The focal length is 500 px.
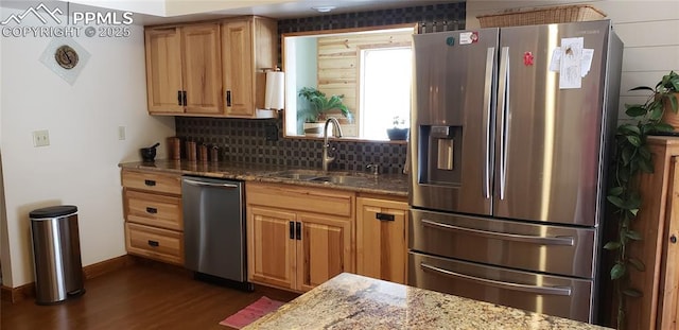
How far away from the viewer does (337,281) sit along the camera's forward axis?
1.44 meters

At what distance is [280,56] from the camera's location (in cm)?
383

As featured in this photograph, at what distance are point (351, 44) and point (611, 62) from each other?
318 centimetres

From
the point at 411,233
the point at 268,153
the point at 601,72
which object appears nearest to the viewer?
the point at 601,72

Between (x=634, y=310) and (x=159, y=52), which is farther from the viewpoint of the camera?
(x=159, y=52)

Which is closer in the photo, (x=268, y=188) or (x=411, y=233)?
(x=411, y=233)

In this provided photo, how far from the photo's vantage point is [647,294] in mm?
2285

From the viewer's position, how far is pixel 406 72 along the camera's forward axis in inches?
188

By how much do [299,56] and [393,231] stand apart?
246 cm

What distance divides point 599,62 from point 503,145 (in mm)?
520

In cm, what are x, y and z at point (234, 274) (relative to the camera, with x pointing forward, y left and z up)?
(351, 73, -77)

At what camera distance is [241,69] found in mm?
3670

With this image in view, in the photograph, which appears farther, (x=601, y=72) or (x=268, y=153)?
(x=268, y=153)

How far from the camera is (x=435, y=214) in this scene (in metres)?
2.53

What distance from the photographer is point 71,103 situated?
12.1 feet

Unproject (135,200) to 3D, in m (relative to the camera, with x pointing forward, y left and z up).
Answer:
(4.02, 1.64, -0.28)

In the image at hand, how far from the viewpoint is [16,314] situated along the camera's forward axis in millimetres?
3215

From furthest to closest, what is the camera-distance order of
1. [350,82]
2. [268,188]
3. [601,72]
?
[350,82], [268,188], [601,72]

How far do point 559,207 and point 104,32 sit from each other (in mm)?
3454

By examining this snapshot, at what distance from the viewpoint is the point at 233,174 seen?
135 inches

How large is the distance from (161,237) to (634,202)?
3.21 metres

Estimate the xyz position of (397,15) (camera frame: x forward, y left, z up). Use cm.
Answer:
(335, -39, 100)

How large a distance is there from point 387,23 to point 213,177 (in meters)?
1.60
